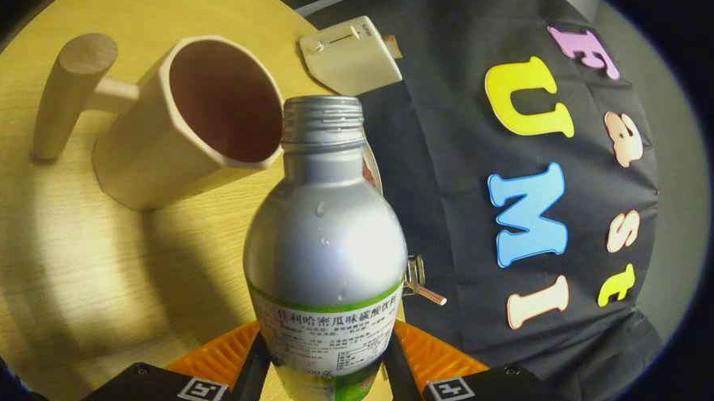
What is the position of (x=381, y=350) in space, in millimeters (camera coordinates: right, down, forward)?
(14, 82, 106)

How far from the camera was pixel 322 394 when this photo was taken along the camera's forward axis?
0.101 meters

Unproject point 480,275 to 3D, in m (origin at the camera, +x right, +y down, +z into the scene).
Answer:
(0.404, 0.266, 0.749)

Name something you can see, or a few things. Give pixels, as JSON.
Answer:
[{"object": "light wooden counter", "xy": [51, 273]}, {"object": "wooden peg handle", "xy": [70, 88]}]

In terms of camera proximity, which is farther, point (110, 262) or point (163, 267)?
point (163, 267)

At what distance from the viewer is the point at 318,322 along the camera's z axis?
0.081 meters

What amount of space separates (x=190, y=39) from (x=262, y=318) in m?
0.185

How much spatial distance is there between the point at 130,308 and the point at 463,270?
0.836m

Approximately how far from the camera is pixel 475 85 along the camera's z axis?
717mm

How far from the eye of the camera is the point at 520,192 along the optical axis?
2.326ft

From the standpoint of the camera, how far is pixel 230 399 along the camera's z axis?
0.180 feet

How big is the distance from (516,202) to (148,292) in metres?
0.875

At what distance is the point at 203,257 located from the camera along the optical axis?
202 millimetres

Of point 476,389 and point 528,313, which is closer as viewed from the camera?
point 476,389

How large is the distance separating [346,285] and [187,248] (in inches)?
7.28

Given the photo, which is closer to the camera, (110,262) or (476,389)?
(476,389)

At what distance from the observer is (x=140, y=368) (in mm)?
52

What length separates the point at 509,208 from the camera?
722 millimetres
